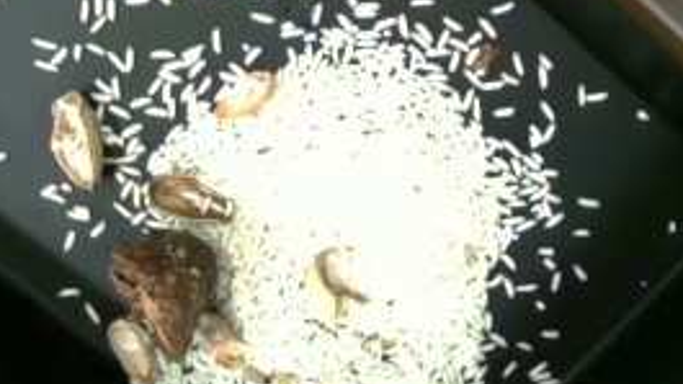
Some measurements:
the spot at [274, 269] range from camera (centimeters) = 25
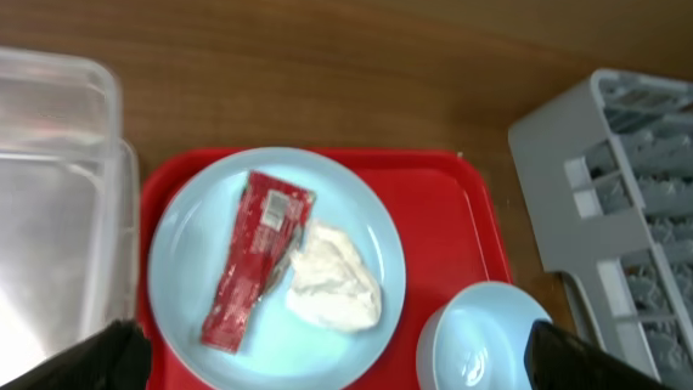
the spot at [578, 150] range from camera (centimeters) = 35
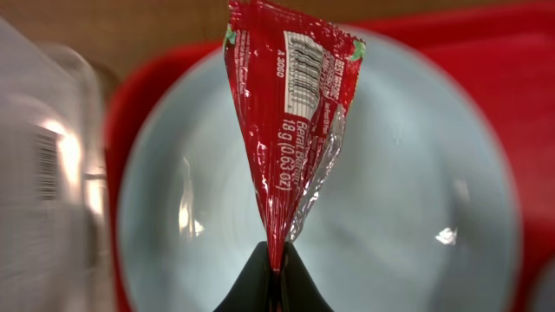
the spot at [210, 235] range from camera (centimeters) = 14
